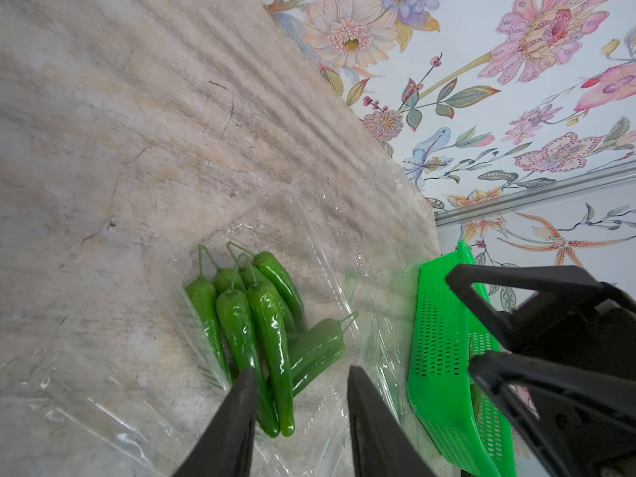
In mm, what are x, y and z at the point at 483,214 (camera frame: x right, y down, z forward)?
(500, -70, 839)

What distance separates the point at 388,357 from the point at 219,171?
34.7 cm

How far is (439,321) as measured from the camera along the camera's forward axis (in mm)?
469

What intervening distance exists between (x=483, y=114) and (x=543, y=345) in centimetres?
48.4

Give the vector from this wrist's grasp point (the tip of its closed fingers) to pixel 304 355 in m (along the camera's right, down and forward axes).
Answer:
(-0.006, 0.034, 0.108)

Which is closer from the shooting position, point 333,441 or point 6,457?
point 6,457

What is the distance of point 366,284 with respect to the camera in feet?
1.34

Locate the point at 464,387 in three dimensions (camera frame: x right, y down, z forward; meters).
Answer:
(0.192, 0.184, 0.368)

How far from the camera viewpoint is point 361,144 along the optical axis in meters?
0.51

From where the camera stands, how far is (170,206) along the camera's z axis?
193 millimetres

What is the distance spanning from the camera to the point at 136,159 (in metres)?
0.18

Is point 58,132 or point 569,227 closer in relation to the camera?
point 58,132

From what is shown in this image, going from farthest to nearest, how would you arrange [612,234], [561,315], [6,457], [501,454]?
1. [612,234]
2. [501,454]
3. [561,315]
4. [6,457]

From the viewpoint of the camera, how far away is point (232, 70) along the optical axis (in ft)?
0.90

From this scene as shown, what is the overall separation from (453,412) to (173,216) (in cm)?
40.9

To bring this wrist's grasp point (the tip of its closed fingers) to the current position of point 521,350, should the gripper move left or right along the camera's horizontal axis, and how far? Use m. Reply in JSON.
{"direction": "right", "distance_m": 0.135}

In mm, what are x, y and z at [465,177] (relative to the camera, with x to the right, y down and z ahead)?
(381, -150, 713)

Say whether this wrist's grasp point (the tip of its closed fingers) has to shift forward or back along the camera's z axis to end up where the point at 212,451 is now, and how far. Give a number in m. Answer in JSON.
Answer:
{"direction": "back", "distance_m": 0.036}

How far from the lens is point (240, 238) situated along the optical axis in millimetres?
239

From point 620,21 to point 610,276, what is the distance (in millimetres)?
519

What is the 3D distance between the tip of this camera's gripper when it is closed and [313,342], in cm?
11.8

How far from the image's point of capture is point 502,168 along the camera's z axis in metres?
0.68

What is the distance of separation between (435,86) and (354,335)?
0.41m

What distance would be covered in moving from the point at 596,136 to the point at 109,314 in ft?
2.81

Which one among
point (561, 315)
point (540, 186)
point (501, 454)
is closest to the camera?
point (561, 315)

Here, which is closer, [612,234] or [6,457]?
[6,457]

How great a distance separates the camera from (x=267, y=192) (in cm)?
28.0
